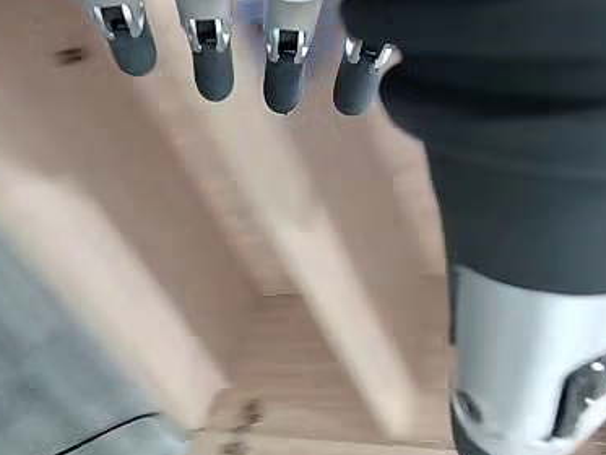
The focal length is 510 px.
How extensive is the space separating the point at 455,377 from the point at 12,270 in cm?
77.8

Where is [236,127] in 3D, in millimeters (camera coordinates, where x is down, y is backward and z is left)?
(-102, -520, 69)

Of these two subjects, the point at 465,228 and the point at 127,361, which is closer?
the point at 465,228

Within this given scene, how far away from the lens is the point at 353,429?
79.8 centimetres

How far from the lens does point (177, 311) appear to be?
91.1cm

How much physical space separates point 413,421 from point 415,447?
0.04 meters

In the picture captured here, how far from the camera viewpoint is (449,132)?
61mm

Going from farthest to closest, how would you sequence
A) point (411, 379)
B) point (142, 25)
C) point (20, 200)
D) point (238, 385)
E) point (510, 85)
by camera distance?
1. point (238, 385)
2. point (411, 379)
3. point (20, 200)
4. point (142, 25)
5. point (510, 85)

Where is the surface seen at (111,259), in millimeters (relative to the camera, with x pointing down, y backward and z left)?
(52, -807, 313)

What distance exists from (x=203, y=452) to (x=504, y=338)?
0.93 metres

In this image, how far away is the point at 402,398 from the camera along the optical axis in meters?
0.76

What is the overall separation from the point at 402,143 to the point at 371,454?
0.47m

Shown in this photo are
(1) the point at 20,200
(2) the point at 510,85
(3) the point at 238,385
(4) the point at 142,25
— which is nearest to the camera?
(2) the point at 510,85

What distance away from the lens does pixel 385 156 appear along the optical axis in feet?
2.78

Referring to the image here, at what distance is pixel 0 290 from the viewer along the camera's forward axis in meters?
0.70

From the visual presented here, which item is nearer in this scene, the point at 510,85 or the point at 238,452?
the point at 510,85

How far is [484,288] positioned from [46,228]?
2.498 feet

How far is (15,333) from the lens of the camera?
0.71 metres

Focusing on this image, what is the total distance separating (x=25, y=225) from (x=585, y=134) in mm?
768

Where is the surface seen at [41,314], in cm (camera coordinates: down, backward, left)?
(13.3, -74.5, 40.0)

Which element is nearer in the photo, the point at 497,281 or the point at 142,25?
the point at 497,281

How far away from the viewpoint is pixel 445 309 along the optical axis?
0.98 metres

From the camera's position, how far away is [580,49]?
0.05 metres
